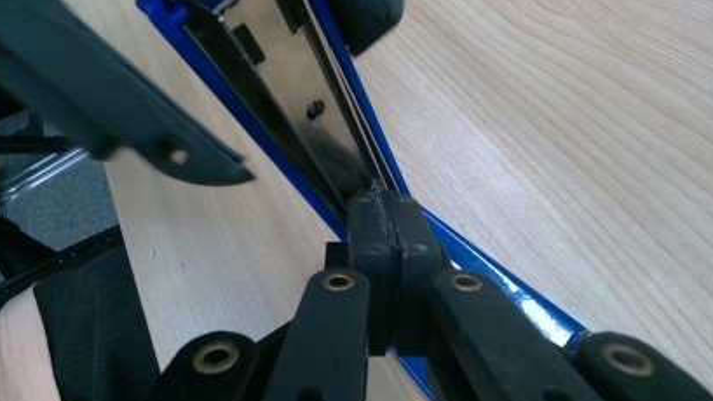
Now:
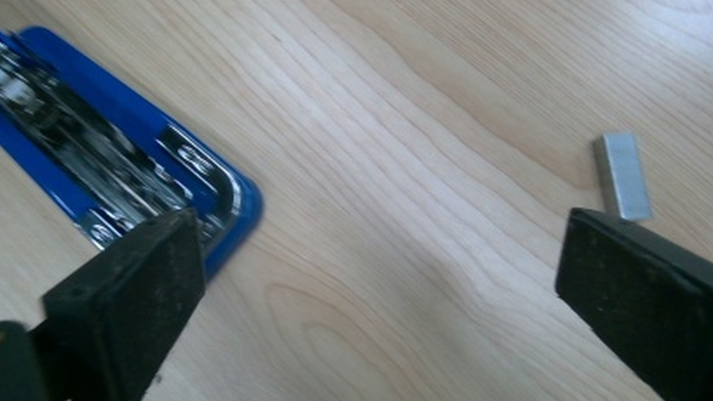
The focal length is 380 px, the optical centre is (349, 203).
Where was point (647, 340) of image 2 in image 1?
on the gripper
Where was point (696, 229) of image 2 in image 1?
out of view
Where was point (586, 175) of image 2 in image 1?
out of view
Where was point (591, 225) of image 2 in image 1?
on the gripper
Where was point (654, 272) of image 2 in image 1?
on the gripper
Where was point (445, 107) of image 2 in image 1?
out of view
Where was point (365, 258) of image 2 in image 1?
out of view
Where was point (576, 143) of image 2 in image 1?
out of view
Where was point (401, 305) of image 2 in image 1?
out of view
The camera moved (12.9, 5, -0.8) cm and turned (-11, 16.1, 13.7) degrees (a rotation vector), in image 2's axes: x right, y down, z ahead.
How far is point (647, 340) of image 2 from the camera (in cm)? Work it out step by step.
Match in image 1: it moves with the camera, so can't triangulate
Depth by eye ≈ 6.9 cm
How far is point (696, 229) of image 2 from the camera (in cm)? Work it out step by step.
Match in image 1: out of view, so can't triangulate
Depth by eye ≈ 15.4 cm
